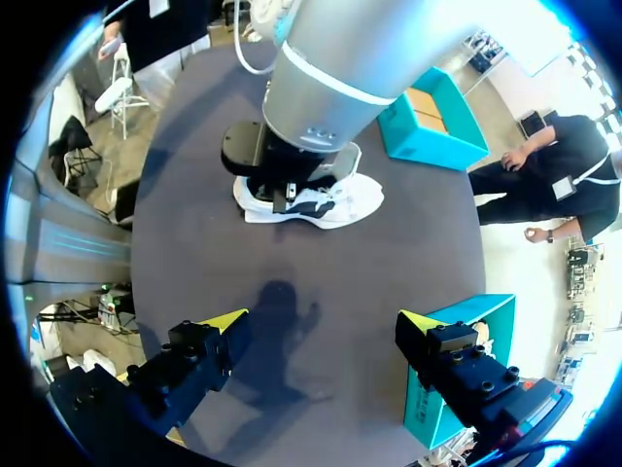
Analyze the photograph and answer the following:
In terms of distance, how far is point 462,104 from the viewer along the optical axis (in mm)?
456

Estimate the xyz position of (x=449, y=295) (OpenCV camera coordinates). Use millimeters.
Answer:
(336, 151, 463)

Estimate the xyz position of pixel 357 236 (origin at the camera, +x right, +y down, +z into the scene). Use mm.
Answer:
(69, -5, 431)

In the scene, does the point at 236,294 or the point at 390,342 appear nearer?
the point at 236,294

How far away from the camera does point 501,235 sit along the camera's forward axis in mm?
1637

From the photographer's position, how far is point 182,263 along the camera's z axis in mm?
345

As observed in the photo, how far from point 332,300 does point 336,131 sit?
33.0cm

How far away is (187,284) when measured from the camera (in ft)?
1.120

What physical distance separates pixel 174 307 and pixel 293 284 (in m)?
0.268

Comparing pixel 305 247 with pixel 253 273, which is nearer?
pixel 253 273

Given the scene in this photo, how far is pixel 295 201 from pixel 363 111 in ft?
0.709

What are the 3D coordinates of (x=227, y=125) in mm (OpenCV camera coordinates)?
(-240, -280, 410)

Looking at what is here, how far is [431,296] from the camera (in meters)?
0.450

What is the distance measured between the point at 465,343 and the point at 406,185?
478mm

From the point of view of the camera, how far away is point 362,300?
41.2 cm

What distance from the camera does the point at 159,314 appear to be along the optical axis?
0.313 metres

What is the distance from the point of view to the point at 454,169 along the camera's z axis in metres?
0.539

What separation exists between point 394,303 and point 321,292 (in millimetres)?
169

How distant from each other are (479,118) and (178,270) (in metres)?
2.356

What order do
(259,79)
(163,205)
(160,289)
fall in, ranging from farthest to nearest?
(259,79)
(163,205)
(160,289)

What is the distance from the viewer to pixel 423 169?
504 mm

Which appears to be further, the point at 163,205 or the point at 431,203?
the point at 431,203

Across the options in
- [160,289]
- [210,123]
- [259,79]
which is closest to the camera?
[160,289]
